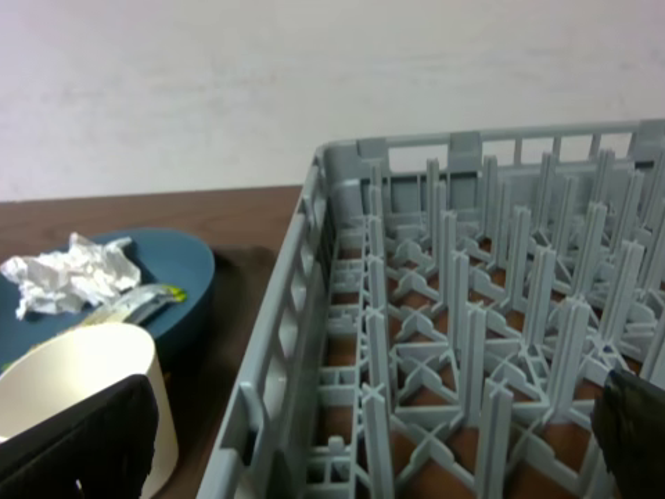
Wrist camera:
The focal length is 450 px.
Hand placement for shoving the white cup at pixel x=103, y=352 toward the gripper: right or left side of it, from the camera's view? left
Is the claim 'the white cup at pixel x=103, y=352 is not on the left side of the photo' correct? no
